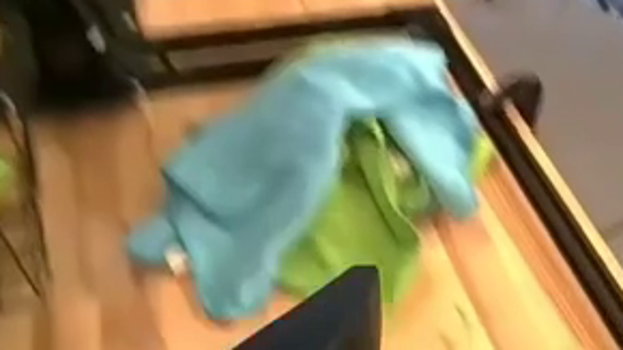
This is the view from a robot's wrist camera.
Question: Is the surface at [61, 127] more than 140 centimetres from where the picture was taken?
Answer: no

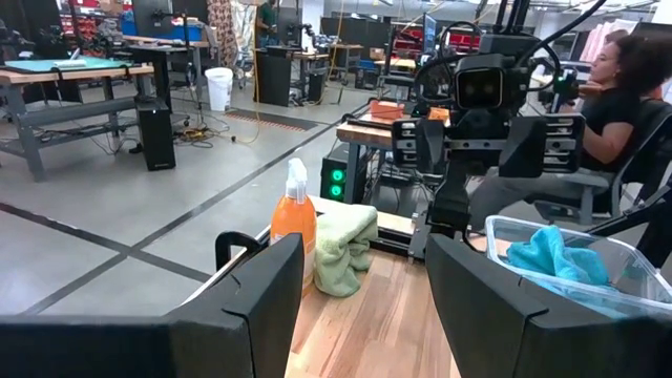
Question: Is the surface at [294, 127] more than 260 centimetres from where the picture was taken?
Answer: yes

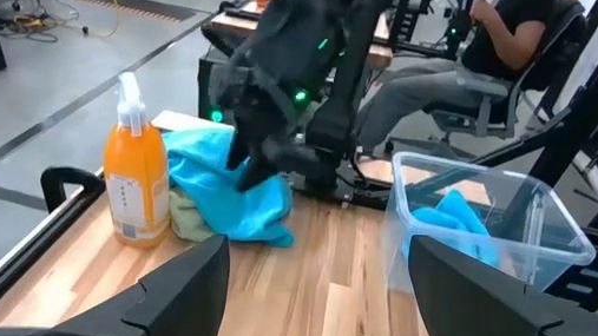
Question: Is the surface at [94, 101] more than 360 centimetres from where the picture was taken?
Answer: no

